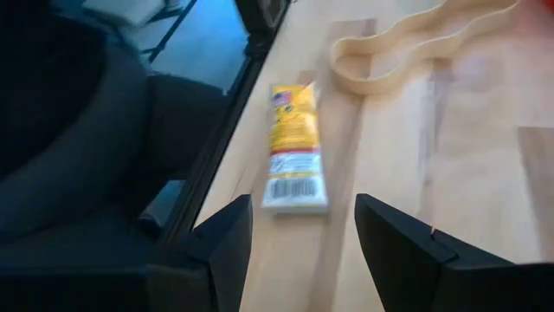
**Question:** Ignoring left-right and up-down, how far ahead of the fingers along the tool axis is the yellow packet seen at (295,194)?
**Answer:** about 41 millimetres

